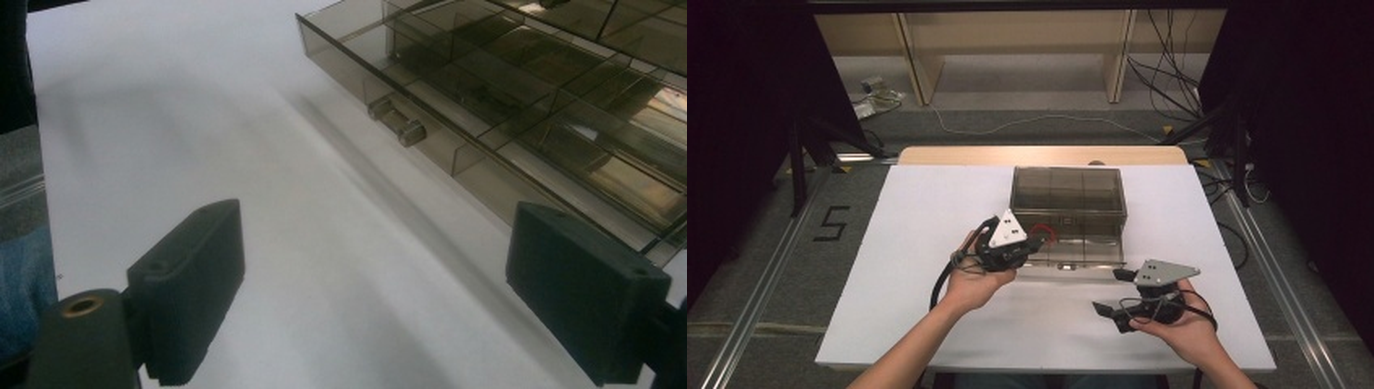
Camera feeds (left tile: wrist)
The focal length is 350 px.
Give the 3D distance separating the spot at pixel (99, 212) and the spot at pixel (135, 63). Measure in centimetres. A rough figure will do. The distance is about 18 cm.
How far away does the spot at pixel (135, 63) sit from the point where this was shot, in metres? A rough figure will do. The depth is 0.32 m.
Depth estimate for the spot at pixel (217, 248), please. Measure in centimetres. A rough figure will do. I'd estimate 8 cm.
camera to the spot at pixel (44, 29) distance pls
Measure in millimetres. Estimated at 379 mm.
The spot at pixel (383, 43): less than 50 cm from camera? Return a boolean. true
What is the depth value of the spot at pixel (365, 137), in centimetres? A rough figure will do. That's 24 cm.
